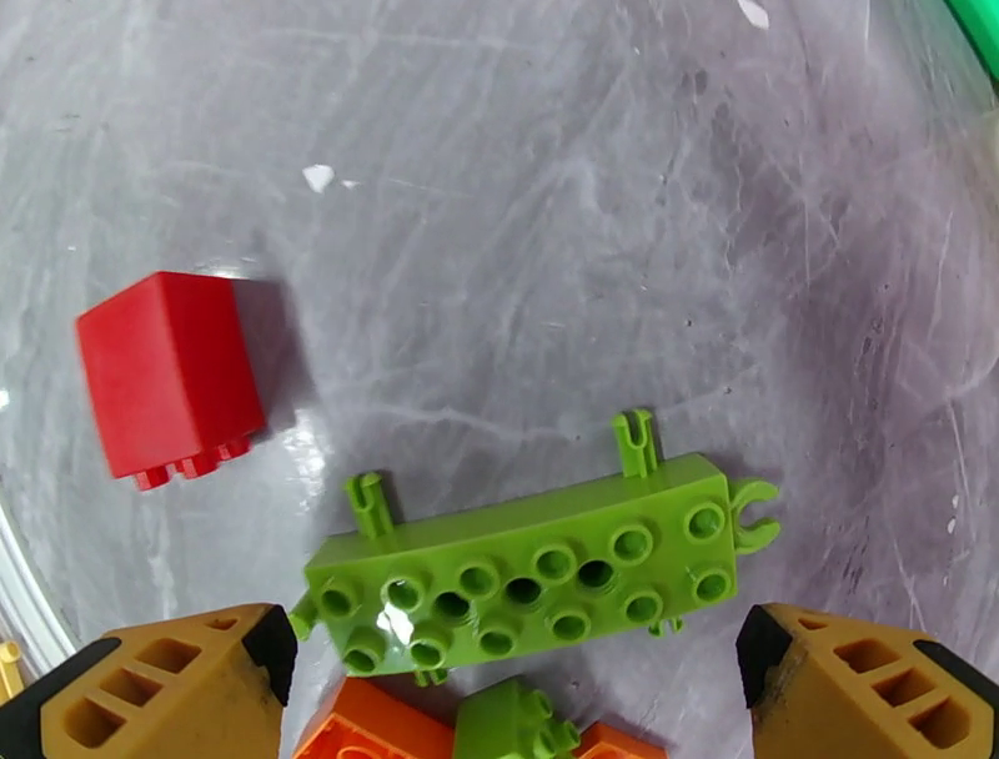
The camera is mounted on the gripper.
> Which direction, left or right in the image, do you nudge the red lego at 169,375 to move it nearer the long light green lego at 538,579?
right
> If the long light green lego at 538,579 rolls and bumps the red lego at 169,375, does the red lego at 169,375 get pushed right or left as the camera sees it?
left
